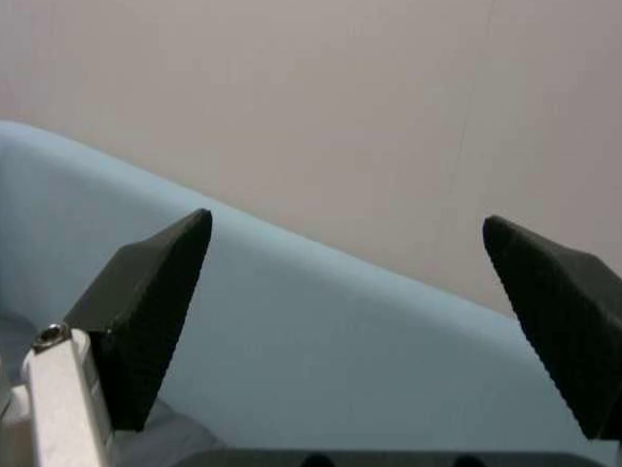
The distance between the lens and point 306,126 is 85.9 centimeters.
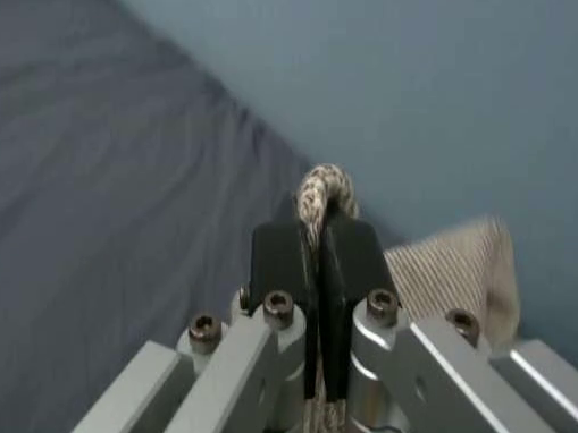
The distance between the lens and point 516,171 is 44.0 centimeters.
